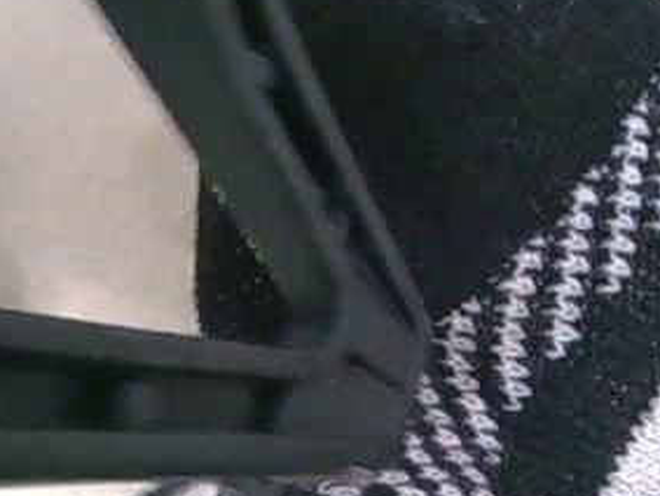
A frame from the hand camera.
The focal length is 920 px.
(1) Who's closer to the camera, point [195, 50] or point [328, 69]?
a: point [328, 69]
b: point [195, 50]
Solution: b: point [195, 50]
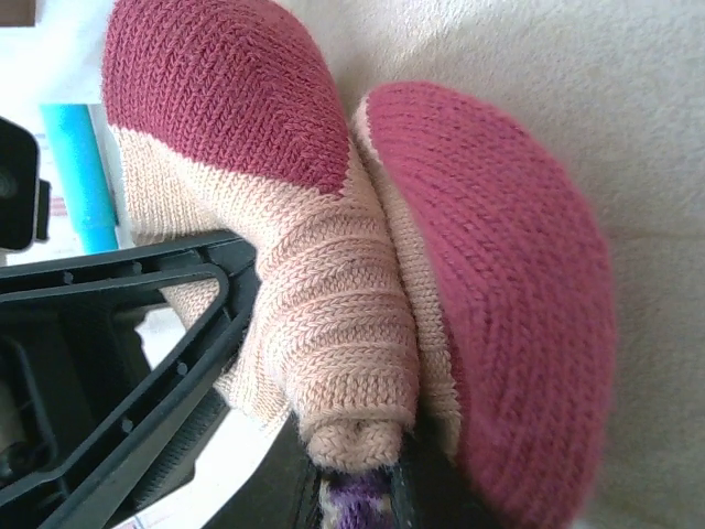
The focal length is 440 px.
(2) Who's closer to the camera, point [649, 406] or point [237, 279]?
a: point [649, 406]
b: point [237, 279]
Solution: a: point [649, 406]
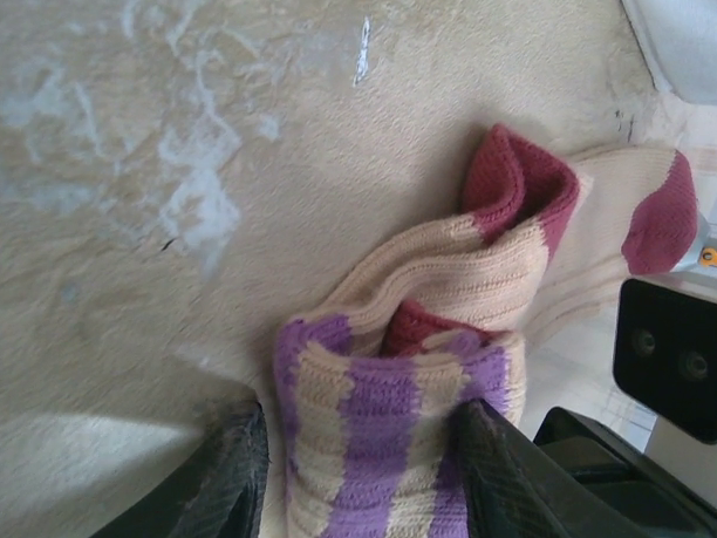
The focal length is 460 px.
(3) Who's closer to the camera, point [659, 306] or point [661, 109]?
a: point [661, 109]
b: point [659, 306]
Solution: b: point [659, 306]
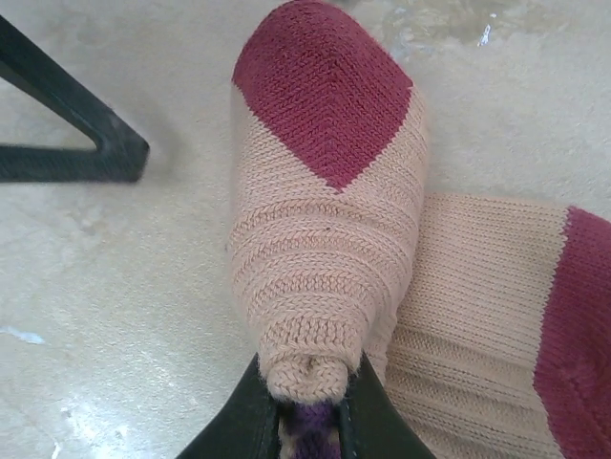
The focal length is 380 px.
(4) Who's closer to the camera, point [428, 194] or point [185, 75]?
a: point [428, 194]
b: point [185, 75]
Solution: a: point [428, 194]
